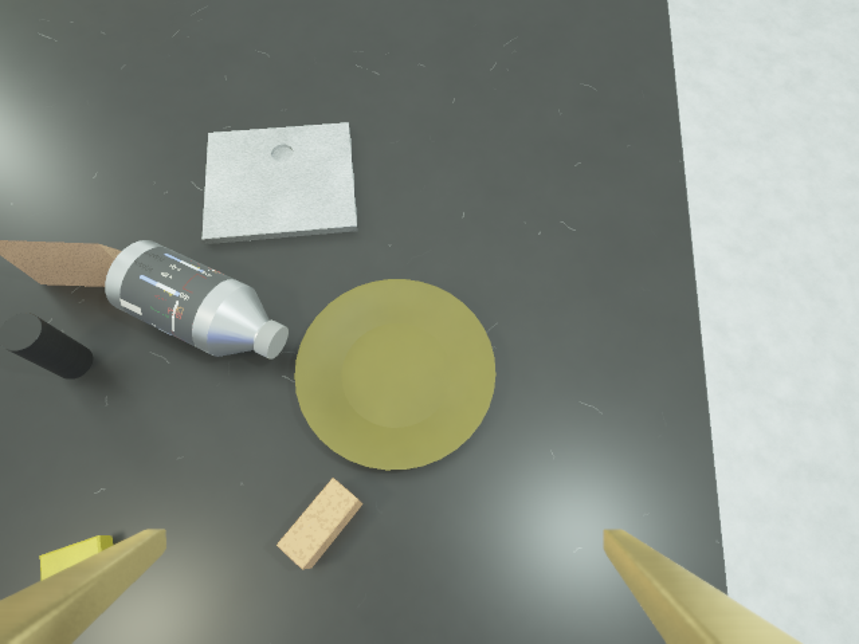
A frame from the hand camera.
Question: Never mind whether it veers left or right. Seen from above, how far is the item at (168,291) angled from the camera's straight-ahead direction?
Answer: 67°

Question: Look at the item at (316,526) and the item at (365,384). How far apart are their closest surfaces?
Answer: 0.02 meters

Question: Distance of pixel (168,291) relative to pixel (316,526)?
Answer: 0.22 meters

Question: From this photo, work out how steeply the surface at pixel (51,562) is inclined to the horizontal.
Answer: 0°

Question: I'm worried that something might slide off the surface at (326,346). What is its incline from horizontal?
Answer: 26°

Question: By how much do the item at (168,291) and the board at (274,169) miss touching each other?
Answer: 0.04 meters

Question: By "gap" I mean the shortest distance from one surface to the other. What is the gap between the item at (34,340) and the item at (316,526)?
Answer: 0.24 meters

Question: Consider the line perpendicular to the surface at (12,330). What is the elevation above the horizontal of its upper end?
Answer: 90°

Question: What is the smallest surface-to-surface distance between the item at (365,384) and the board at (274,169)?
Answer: 0.07 meters

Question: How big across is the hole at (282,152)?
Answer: 0.02 meters

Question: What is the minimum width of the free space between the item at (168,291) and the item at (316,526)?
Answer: 0.11 meters

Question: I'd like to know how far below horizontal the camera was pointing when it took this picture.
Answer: 66°

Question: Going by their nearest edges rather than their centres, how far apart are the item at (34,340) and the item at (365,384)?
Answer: 0.18 meters

